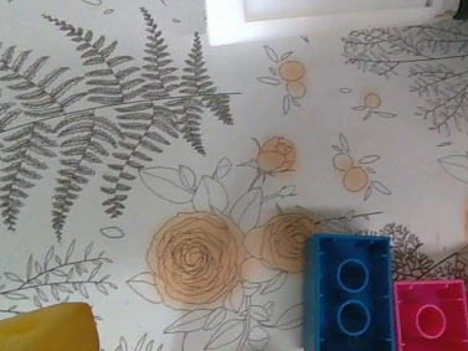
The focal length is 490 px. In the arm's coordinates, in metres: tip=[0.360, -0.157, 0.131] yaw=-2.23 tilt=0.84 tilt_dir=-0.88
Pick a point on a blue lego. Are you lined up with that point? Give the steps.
Blue lego: at (346, 268)
Going straight down, the gripper lands at: (235, 327)
Error right in the image ≈ 0.043 m
Error up in the image ≈ 0.022 m
Image right, in the arm's axes = (cos(yaw), sin(yaw)) = (cos(-2.23), sin(-2.23)) = (-0.612, -0.790)
Image up, in the arm's axes = (-sin(yaw), cos(yaw)) = (0.790, -0.612)
Move = error right × image right + error up × image up = 0.043 × (-0.612, -0.790) + 0.022 × (0.790, -0.612) = (-0.009, -0.047) m
New position = tip + move = (0.360, -0.157) + (-0.009, -0.047) = (0.351, -0.204) m
Distance to move = √((-0.009)² + (-0.047)²) = 0.048 m
Lined up (within 0.02 m)? 0.048 ≥ 0.02, so no
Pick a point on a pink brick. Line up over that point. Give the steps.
Pink brick: at (432, 328)
Going straight down, the gripper lands at: (235, 327)
Error right in the image ≈ 0.077 m
Error up in the image ≈ -0.002 m
Image right, in the arm's axes = (cos(yaw), sin(yaw)) = (cos(-2.23), sin(-2.23)) = (-0.612, -0.790)
Image up, in the arm's axes = (-sin(yaw), cos(yaw)) = (0.790, -0.612)
Move = error right × image right + error up × image up = 0.077 × (-0.612, -0.790) + (-0.002) × (0.790, -0.612) = (-0.049, -0.060) m
New position = tip + move = (0.360, -0.157) + (-0.049, -0.060) = (0.311, -0.217) m
Distance to move = √((-0.049)² + (-0.060)²) = 0.077 m
Lined up before moving (within 0.02 m)? 0.077 ≥ 0.02, so no
